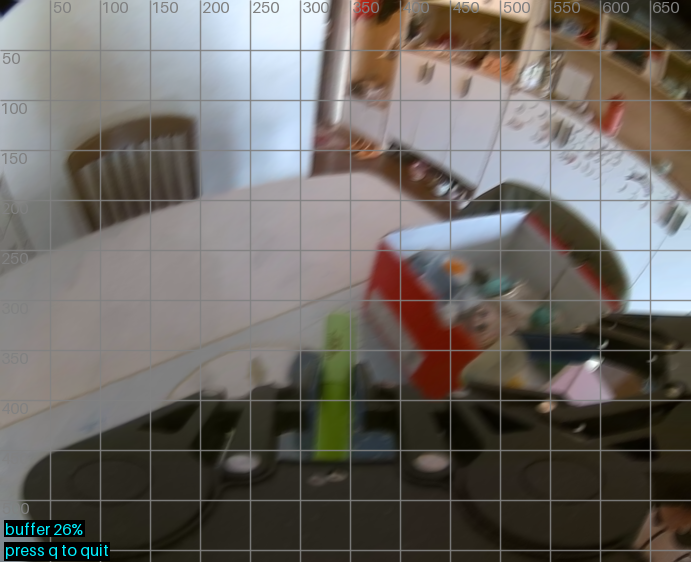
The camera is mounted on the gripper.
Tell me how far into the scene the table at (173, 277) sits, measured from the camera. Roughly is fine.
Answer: 38 cm
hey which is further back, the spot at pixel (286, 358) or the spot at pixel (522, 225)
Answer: the spot at pixel (522, 225)
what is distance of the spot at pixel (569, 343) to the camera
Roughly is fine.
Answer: 15 cm
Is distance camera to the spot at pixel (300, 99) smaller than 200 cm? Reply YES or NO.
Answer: YES
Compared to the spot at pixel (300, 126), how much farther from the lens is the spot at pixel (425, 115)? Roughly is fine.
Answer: 84 cm
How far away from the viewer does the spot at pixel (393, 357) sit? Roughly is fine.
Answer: 35 cm
